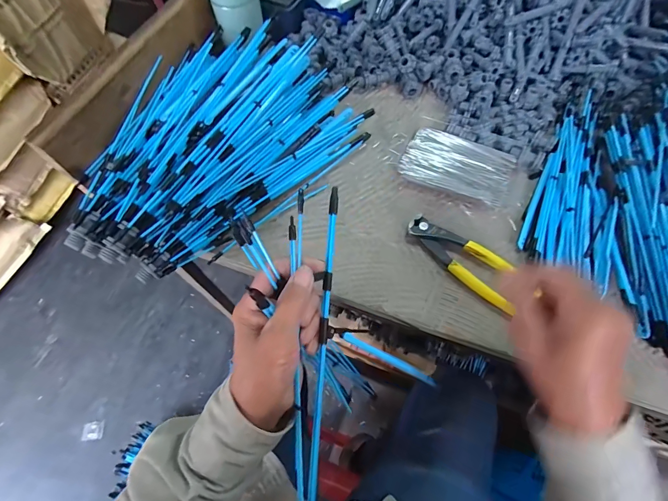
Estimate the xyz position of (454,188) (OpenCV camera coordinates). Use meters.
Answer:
(0.149, -0.076, 0.420)

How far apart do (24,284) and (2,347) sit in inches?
8.28

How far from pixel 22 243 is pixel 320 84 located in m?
1.283

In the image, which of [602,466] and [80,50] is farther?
[80,50]

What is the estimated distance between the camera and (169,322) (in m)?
1.113

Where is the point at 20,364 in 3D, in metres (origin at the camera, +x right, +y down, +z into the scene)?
(-0.979, 0.358, 1.064)

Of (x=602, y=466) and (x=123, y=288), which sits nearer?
(x=602, y=466)

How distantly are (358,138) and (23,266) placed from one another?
4.399 feet

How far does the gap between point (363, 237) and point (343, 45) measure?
32.2 centimetres

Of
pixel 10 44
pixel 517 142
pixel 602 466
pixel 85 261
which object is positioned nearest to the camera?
pixel 602 466

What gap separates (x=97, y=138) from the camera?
15.24 inches

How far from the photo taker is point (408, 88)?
1.584 ft

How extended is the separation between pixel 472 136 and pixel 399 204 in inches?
5.23

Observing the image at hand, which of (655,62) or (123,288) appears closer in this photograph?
(655,62)

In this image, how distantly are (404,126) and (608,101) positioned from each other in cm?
26.9

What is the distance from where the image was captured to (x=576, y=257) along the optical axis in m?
0.358

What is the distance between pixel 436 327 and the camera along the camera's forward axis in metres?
0.340

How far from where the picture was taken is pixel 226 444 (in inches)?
9.42

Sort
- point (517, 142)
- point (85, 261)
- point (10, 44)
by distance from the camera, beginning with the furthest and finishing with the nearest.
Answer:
point (85, 261), point (10, 44), point (517, 142)

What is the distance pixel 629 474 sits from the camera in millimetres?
220

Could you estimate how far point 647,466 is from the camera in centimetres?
22.6

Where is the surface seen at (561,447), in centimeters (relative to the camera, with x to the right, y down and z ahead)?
(15.7, 13.6, 23.5)

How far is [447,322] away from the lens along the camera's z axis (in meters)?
0.347
